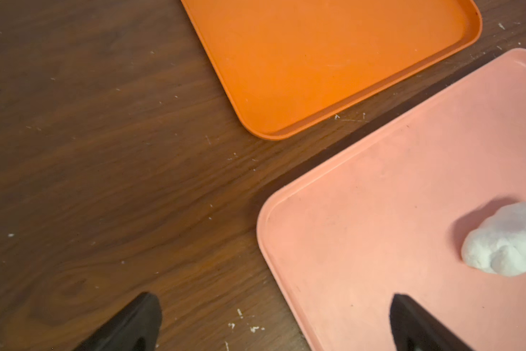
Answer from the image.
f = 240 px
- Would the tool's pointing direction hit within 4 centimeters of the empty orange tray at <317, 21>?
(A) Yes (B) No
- B
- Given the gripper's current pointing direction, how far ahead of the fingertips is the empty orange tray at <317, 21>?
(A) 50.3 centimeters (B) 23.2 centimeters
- B
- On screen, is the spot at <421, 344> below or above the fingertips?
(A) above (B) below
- B
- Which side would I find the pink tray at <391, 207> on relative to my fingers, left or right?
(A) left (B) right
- B
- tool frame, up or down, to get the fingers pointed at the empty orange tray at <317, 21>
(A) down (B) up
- B
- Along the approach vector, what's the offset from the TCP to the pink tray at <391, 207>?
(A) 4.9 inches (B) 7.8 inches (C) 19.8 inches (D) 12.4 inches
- A
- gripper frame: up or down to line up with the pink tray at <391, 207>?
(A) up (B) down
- B
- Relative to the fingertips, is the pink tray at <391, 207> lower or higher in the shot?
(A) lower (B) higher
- B
